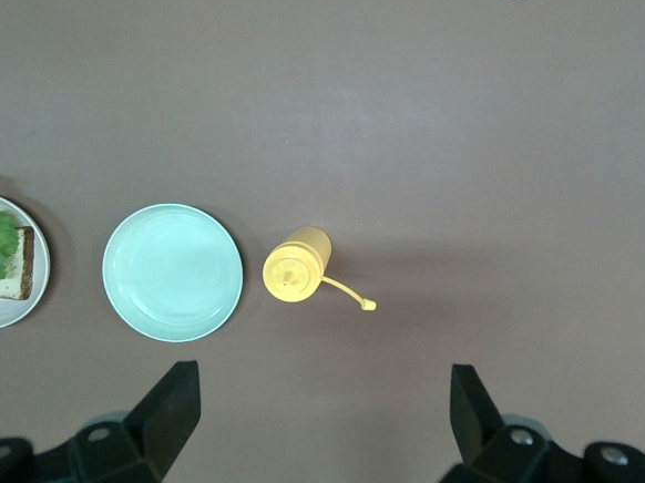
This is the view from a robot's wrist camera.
Input: Does the ray from the fingers go within 2.9 cm of the yellow squeeze bottle? Reply YES or NO.
Output: NO.
Input: how far forward along the approach axis is the yellow squeeze bottle relative to the finger tips
Output: ~28 cm.
